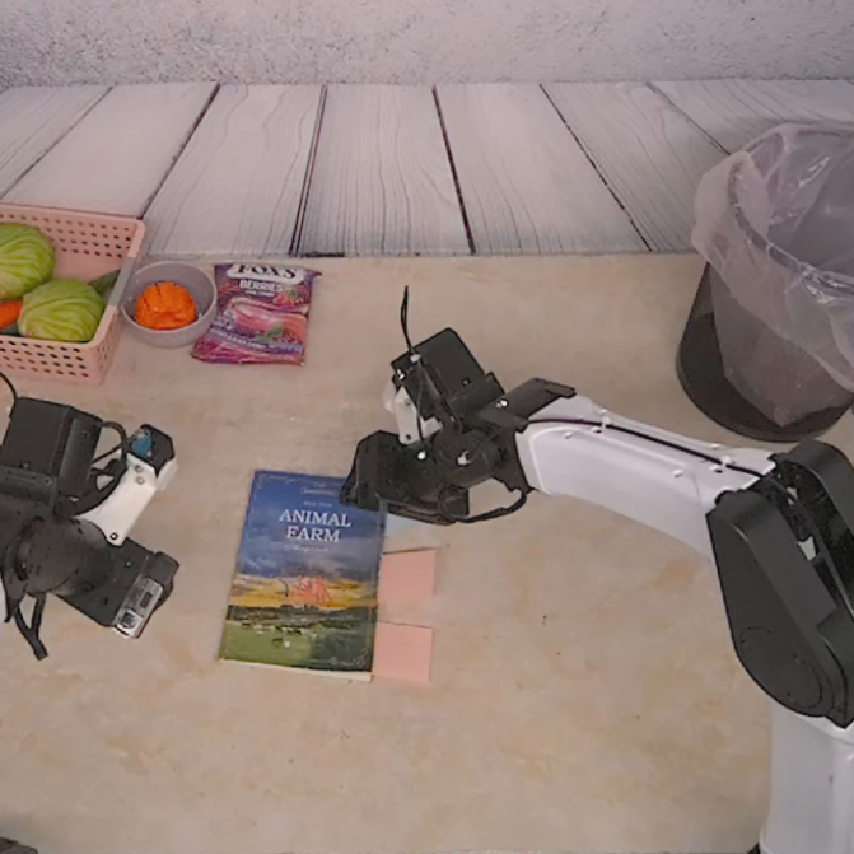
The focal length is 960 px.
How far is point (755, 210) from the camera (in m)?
0.924
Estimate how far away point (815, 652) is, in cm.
50.5
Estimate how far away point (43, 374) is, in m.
1.098
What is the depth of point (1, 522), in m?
0.572
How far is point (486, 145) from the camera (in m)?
1.141
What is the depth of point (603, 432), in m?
0.645
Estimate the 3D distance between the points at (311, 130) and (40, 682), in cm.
65.6
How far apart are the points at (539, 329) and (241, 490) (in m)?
0.416
